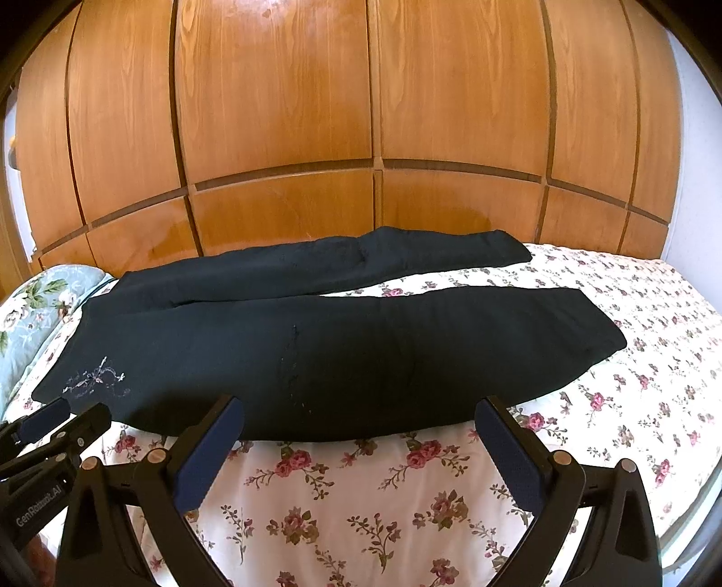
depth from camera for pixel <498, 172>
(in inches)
Around 17.6 inches

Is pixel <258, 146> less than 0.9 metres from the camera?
Yes

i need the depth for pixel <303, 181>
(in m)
Around 0.460 metres

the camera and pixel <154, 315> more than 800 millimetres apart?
No

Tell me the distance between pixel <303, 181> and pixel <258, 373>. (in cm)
Around 36.2 centimetres

